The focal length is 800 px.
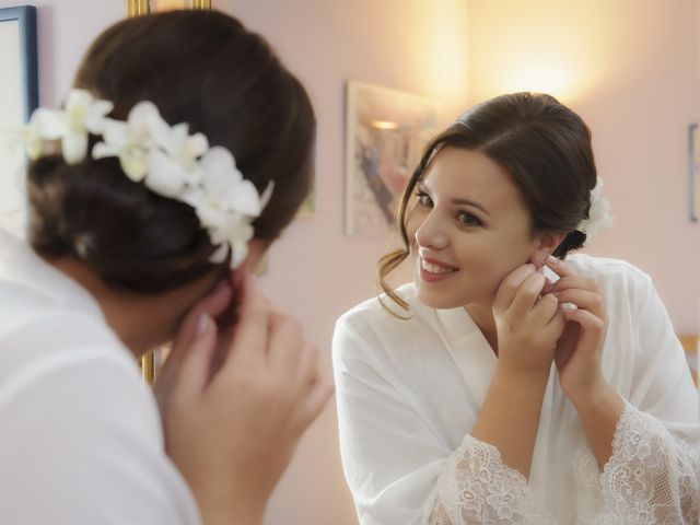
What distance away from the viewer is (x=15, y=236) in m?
0.66

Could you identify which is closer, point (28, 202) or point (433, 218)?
point (28, 202)

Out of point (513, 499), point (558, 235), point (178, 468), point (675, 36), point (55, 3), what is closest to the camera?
point (178, 468)

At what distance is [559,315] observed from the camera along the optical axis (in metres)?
1.10

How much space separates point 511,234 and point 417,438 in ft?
1.07

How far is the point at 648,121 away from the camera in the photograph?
2426 millimetres

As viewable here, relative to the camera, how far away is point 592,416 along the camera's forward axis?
107 centimetres

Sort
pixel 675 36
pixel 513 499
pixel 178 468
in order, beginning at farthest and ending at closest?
1. pixel 675 36
2. pixel 513 499
3. pixel 178 468

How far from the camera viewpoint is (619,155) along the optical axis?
8.00 ft

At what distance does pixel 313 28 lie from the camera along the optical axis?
2330mm

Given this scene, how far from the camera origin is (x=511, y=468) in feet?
3.43

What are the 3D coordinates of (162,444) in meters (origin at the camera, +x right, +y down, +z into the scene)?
(-0.14, 0.13, 0.59)

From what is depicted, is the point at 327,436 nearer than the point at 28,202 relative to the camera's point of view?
No

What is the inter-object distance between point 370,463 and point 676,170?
1.67 m

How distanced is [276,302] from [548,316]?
125 cm

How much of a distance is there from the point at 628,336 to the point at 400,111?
163 centimetres

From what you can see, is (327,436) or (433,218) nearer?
(433,218)

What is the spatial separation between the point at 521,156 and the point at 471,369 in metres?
0.33

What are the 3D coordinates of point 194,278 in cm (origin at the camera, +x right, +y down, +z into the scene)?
(-13, 1, 66)

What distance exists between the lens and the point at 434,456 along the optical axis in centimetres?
114

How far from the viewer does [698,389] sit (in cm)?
124

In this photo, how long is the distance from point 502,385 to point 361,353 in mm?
245

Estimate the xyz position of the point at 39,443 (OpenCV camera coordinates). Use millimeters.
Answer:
(-190, 111, 492)
